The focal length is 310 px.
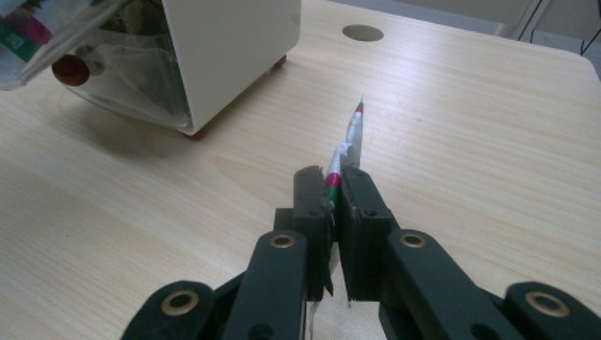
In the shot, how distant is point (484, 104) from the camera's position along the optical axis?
0.895 ft

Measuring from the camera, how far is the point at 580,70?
0.33 metres

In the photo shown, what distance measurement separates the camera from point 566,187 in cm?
20.8

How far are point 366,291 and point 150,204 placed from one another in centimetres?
14.7

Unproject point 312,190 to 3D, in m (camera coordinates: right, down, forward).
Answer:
(0.004, 0.006, 0.092)

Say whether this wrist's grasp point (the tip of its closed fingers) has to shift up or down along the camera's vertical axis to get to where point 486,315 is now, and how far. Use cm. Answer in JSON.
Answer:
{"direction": "down", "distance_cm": 1.7}

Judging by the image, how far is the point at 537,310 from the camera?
0.05 m

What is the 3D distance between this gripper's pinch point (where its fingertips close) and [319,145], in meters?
0.11

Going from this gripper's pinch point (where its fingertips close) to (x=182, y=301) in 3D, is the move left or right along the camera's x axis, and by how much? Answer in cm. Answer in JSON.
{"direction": "left", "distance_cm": 3.1}

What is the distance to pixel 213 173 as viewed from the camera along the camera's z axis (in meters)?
0.20

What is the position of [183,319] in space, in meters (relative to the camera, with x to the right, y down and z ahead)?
(-0.020, 0.025, 0.051)

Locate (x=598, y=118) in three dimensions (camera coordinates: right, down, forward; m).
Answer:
(0.260, -0.045, 0.267)

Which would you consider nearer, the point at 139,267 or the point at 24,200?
the point at 139,267

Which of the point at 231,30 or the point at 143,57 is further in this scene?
the point at 231,30

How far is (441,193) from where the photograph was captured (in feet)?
0.65

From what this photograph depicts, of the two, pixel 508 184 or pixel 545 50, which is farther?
pixel 545 50

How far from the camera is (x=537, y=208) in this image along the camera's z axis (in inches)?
7.63

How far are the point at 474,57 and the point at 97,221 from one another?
0.38 metres

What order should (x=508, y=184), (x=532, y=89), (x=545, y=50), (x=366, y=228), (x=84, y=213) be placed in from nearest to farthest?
(x=366, y=228) → (x=84, y=213) → (x=508, y=184) → (x=532, y=89) → (x=545, y=50)

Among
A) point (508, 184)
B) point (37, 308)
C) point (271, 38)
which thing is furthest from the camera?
point (271, 38)

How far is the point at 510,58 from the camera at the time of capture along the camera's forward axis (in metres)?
0.34

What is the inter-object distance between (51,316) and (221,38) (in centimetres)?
16.7

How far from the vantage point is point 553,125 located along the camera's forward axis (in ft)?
0.84

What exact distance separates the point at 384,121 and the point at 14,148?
0.27m

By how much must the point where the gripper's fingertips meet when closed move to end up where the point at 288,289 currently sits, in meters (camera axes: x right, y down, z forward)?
(-0.011, 0.015, -0.056)

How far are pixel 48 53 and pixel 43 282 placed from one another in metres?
0.11

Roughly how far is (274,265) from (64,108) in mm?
262
